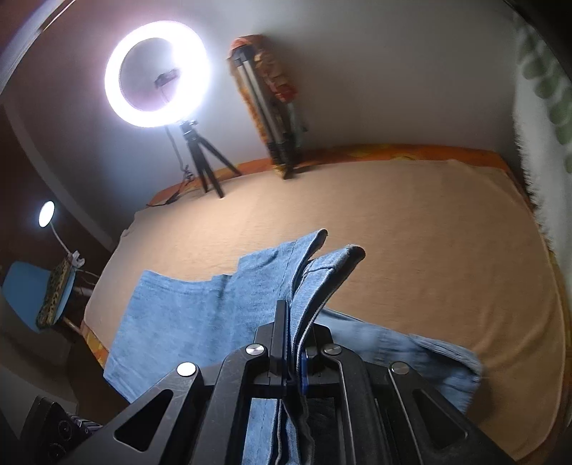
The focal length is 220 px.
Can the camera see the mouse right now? No.
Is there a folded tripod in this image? Yes.
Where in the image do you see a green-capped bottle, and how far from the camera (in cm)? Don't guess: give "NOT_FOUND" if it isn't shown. NOT_FOUND
